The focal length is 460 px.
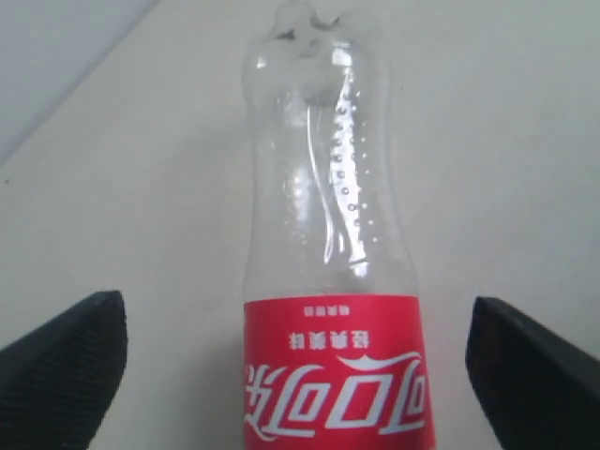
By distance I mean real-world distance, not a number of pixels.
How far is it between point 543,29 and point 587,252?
3.92 inches

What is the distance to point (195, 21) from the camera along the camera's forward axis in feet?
0.882

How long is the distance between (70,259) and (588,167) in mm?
250

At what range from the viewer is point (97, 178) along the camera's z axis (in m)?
0.260

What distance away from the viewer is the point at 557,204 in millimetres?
186

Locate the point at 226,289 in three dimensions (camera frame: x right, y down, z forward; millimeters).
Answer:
(-34, 40, 219)

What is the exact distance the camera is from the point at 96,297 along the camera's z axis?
0.110m

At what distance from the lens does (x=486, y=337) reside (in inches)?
4.33

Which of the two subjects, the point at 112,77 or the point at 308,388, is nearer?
the point at 308,388

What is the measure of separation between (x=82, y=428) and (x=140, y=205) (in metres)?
0.160

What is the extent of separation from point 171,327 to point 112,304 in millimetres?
119

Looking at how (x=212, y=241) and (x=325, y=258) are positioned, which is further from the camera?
(x=212, y=241)

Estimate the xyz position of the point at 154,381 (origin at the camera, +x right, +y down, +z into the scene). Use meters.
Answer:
(-0.068, 0.083, 0.218)

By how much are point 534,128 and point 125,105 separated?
213 millimetres

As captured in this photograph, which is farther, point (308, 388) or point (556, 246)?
point (556, 246)

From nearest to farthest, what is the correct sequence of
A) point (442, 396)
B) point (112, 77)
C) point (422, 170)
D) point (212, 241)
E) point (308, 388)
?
point (308, 388)
point (442, 396)
point (422, 170)
point (212, 241)
point (112, 77)

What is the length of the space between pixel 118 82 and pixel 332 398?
22.2 centimetres

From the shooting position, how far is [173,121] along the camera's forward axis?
255 millimetres

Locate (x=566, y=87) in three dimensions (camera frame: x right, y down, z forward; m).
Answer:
(0.113, -0.049, 0.196)

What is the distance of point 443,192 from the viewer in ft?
0.657

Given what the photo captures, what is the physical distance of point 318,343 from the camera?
13.4 cm

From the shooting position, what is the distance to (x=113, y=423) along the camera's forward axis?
0.717ft

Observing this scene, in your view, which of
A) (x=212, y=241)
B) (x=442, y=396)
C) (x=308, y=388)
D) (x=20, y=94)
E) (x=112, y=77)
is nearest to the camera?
(x=308, y=388)
